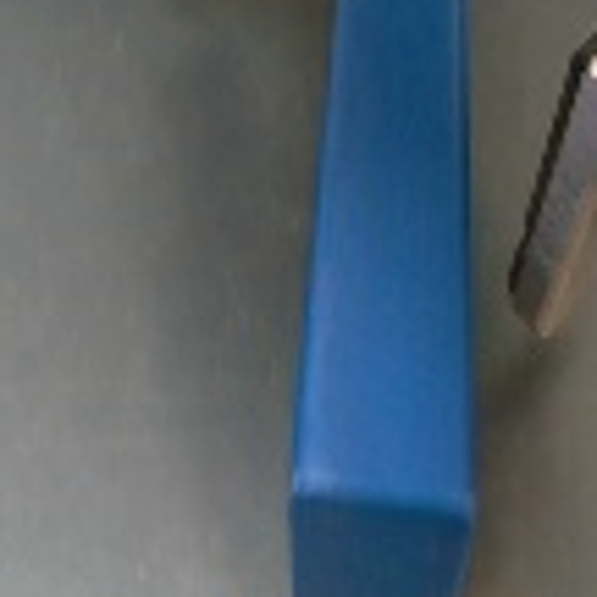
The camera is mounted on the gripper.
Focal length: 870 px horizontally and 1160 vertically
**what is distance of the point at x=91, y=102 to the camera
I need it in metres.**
Somewhere near 0.168 m.

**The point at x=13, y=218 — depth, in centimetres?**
15.5 cm from the camera.

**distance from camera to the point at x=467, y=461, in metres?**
The camera is 0.097 m from the point at x=467, y=461.

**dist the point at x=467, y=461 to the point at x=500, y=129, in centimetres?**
Estimated: 7.9 cm.

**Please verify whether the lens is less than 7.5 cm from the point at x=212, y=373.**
Nope.

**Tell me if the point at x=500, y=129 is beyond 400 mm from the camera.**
Nope.

